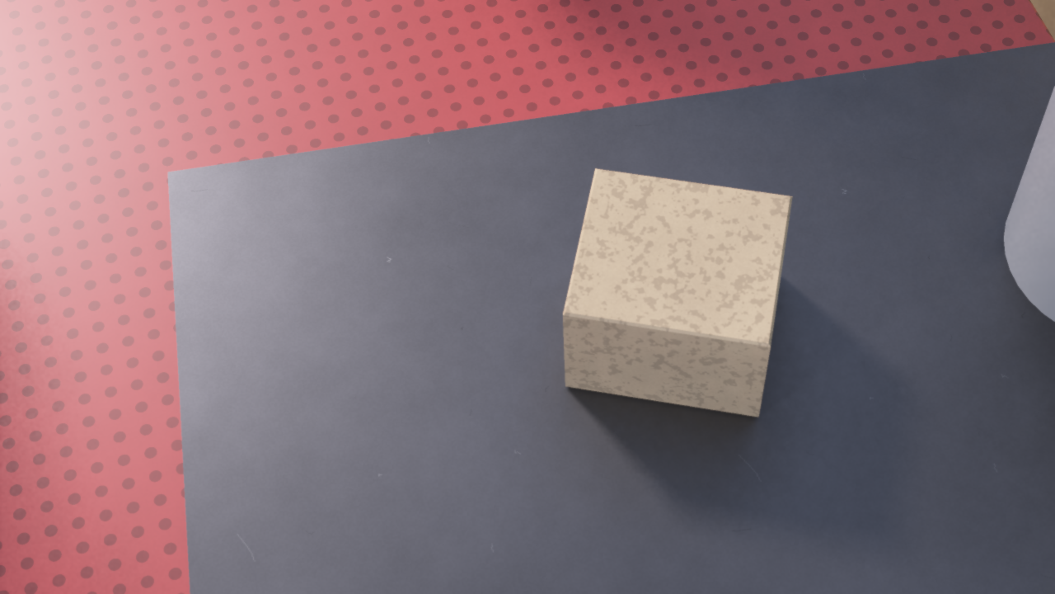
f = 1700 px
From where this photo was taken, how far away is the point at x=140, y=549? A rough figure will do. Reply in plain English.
Measured from the camera, the point at x=140, y=549 is 0.56 metres away.
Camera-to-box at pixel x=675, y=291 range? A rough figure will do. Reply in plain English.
The depth at the box at pixel x=675, y=291 is 0.54 metres.
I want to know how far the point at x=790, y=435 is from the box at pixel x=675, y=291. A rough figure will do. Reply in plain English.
Going straight from the point at x=790, y=435 to the box at pixel x=675, y=291 covers 0.07 metres.
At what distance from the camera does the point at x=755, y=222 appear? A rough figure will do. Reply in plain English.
The point at x=755, y=222 lies at roughly 0.56 metres from the camera.
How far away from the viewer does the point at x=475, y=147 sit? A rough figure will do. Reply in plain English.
The camera sees the point at x=475, y=147 at a depth of 0.64 metres.
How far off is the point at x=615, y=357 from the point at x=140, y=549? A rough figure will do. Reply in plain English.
Going straight from the point at x=140, y=549 to the point at x=615, y=357 covers 0.17 metres.
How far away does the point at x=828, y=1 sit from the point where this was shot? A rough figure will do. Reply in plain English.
The point at x=828, y=1 sits 0.67 metres from the camera.
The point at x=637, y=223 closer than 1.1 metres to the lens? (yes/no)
Yes
